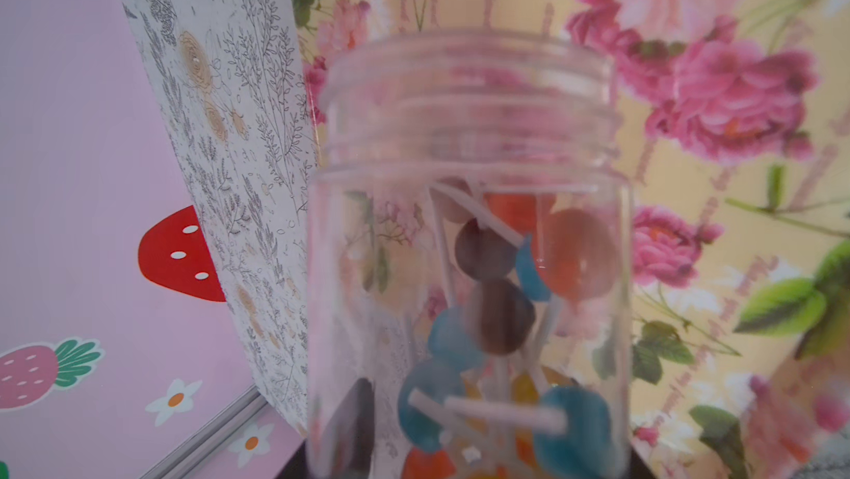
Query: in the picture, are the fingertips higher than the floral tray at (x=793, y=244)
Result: No.
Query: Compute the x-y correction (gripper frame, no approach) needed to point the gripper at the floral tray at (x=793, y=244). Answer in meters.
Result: Move 0.087 m right and 0.034 m up.
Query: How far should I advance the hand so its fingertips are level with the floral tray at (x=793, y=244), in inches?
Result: About 0.6 in along the axis.
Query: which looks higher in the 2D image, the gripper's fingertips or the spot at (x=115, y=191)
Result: In the 2D image, the spot at (x=115, y=191) appears higher than the gripper's fingertips.
